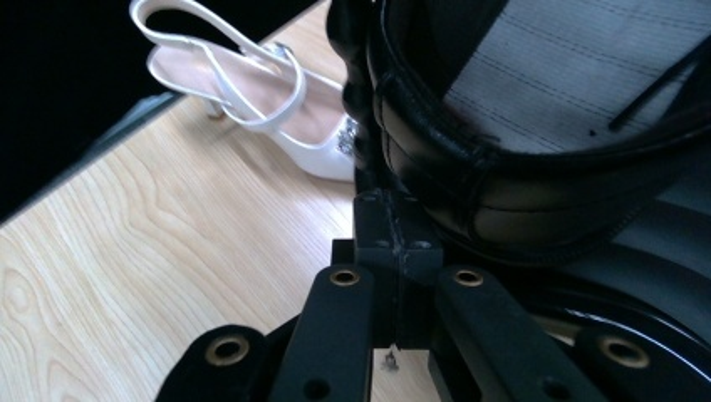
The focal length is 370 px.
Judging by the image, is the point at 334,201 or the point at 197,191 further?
the point at 197,191

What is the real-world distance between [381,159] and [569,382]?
0.104 metres

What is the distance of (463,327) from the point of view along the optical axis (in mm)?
62

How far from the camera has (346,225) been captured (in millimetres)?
270

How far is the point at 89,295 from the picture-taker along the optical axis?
0.886ft

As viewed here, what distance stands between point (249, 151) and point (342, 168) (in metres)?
0.099

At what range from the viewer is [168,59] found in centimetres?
27.8

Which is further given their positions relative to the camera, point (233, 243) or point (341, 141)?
point (233, 243)

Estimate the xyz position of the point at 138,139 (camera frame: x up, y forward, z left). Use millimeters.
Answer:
(57, 340, 203)

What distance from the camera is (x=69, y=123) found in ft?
2.933

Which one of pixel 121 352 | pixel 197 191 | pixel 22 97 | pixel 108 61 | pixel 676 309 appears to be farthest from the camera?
pixel 108 61

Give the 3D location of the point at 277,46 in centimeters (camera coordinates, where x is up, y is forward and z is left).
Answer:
(12.1, 28.4, 6.0)

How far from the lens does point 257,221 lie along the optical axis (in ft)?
0.923

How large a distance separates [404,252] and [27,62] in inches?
41.38

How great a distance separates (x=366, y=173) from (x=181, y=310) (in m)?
0.185

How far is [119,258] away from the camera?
11.10 inches

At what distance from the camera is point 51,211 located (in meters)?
0.312

